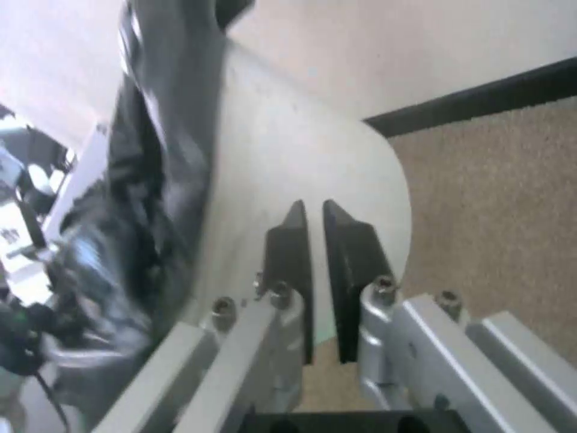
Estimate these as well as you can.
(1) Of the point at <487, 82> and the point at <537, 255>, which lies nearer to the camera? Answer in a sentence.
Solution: Of the point at <487, 82> and the point at <537, 255>, the shallower in depth is the point at <537, 255>.
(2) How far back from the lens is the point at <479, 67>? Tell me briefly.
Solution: The point at <479, 67> sits 19.9 in from the camera.
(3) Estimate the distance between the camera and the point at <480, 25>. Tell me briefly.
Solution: The point at <480, 25> is at a depth of 18.0 in.
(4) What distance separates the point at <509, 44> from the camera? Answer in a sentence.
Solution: The camera sees the point at <509, 44> at a depth of 18.2 in.
